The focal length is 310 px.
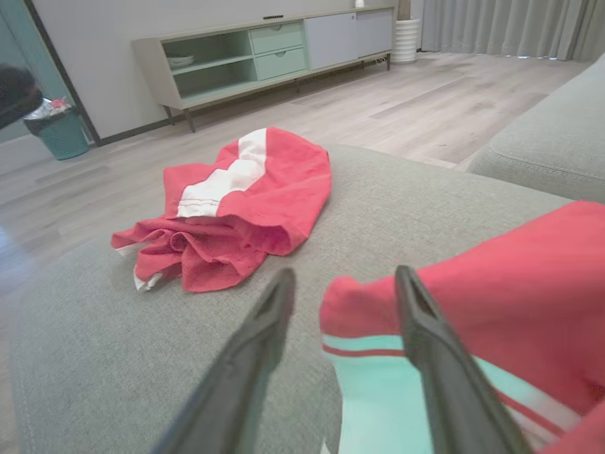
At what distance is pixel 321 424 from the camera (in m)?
0.154

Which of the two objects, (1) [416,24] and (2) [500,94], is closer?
(2) [500,94]

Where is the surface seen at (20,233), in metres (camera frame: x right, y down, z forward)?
(-1.082, 0.028, 1.295)

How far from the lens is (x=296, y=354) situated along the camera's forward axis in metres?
0.190

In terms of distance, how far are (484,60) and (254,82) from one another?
2.262 meters

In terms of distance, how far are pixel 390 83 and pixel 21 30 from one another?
222.3cm

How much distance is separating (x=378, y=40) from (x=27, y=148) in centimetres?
269.9

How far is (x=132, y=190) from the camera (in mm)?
1439

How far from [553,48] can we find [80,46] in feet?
11.845

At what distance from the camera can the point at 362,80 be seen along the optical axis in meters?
2.686

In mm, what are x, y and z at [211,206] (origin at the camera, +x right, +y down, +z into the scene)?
(-75, -16, 273)

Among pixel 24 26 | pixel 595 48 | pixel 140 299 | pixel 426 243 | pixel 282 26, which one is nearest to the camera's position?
pixel 426 243

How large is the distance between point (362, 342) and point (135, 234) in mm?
231

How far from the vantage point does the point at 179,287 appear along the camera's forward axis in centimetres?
27.0

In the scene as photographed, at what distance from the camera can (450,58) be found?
307.9 centimetres

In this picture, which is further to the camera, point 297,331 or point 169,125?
point 169,125

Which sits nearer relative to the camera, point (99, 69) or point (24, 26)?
point (24, 26)

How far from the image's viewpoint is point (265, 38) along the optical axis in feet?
6.875

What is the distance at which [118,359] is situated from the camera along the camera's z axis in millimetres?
230

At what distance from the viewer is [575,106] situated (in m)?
0.528

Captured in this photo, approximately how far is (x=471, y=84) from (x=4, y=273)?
2.699 metres

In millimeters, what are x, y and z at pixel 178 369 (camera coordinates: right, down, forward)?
(-81, 94, 207)

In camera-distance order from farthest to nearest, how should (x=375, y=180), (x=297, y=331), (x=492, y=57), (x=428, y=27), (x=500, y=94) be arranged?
1. (x=428, y=27)
2. (x=492, y=57)
3. (x=500, y=94)
4. (x=375, y=180)
5. (x=297, y=331)
